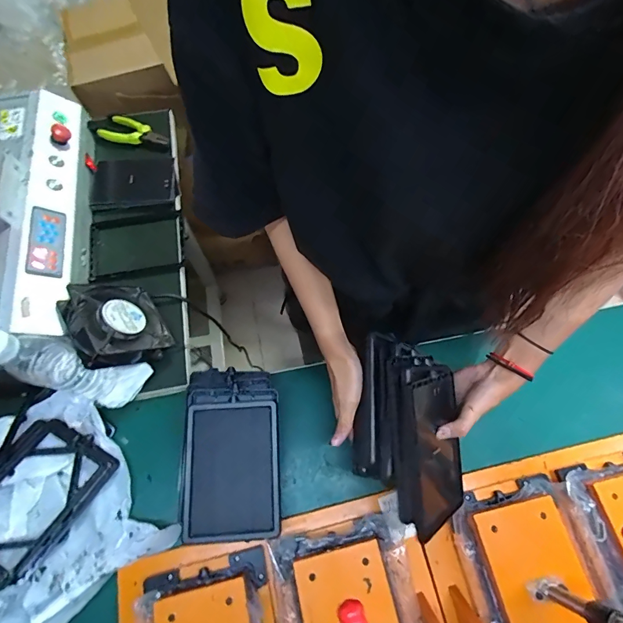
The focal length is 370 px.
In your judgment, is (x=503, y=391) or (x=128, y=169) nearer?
(x=503, y=391)

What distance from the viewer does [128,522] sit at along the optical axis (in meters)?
0.49

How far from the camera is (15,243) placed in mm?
526

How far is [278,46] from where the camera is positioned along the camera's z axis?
0.20 metres

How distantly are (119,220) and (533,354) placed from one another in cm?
70.3

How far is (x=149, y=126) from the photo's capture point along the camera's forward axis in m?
0.74

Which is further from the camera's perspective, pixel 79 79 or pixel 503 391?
pixel 79 79

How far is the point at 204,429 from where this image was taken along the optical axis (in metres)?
0.48

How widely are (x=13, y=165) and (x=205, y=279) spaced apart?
741mm

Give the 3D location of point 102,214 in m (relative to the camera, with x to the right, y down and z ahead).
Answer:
(-0.391, -0.180, 0.686)

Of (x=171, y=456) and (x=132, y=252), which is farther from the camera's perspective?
(x=132, y=252)

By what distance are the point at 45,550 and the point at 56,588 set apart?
46 millimetres

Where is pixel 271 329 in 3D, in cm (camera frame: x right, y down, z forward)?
(-15.8, 7.0, 145.6)

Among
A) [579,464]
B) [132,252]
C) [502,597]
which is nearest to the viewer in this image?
[502,597]

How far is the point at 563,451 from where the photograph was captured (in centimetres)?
52.4

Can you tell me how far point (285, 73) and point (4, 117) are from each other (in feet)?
2.12

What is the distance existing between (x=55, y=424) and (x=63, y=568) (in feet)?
0.59

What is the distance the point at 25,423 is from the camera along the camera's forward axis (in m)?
0.50

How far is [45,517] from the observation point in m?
0.48

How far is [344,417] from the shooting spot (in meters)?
0.44

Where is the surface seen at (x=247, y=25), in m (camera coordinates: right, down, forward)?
(-0.033, -0.146, 0.187)

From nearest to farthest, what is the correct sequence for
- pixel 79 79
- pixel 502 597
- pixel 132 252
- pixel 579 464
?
pixel 502 597 < pixel 579 464 < pixel 132 252 < pixel 79 79

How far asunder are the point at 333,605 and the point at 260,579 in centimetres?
9.4
